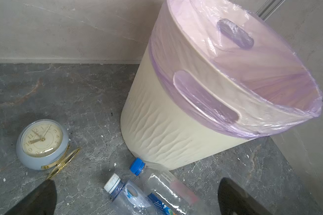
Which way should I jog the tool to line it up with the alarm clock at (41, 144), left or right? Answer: Left for the alarm clock at (41, 144).
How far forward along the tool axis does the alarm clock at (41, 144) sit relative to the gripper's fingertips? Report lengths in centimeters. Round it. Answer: 17 centimeters in the pointing direction.
